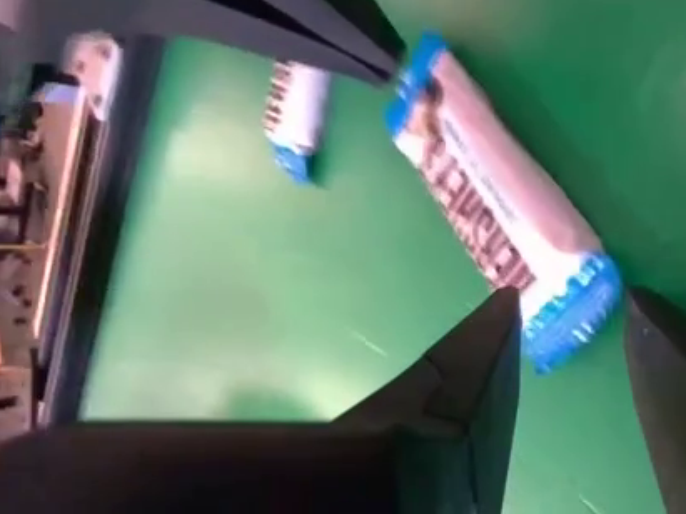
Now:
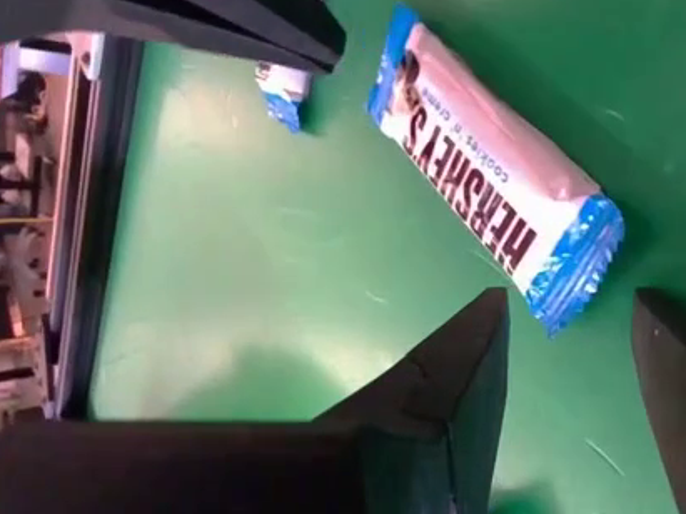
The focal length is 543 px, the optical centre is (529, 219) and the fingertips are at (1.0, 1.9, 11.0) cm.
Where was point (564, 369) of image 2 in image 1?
[555, 409]
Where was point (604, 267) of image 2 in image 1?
[597, 322]
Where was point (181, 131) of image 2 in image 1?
[186, 171]
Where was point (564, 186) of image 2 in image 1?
[568, 237]
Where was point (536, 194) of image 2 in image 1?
[541, 241]
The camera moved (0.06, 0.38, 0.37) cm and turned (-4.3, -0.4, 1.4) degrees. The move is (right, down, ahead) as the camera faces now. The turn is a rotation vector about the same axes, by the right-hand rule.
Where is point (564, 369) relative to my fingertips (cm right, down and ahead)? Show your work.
Same point in image 1: (555, 409)
Lens distortion: small
Without the rotation = (555, 409) rotated by (4.3, 0.4, -1.4) degrees = (562, 364)
Parallax in y = 364 − 369 = -5 px, too small to triangulate
Depth by eye ≈ 11.4 cm
Right of the camera = (x − centre x) × depth ÷ focal length = (564 − 529) × 11.4 ÷ 543 = 0.7 cm
Down from the camera = (y − centre y) × depth ÷ focal length = (369 − 219) × 11.4 ÷ 543 = 3.1 cm
From the fingertips = (right, down, depth) − fingertips = (0.7, 3.1, 11.4) − (1.0, 1.9, 11.0) = (-0.3, 1.2, 0.4) cm
Between the fingers? maybe
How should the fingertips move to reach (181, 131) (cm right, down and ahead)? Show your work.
Same point in image 1: (186, 171)
Lens distortion: small
Without the rotation = (186, 171) rotated by (4.3, 0.4, -1.4) degrees = (187, 138)
Parallax in y = 138 − 131 = 7 px, too small to triangulate
Depth by eye ≈ 25.6 cm
Right of the camera ≈ -16.6 cm
Down from the camera ≈ -4.2 cm
From the fingertips = (right, down, depth) − fingertips = (-16.6, -4.2, 25.6) − (1.0, 1.9, 11.0) = (-17.6, -6.1, 14.6) cm
Between the fingers? no
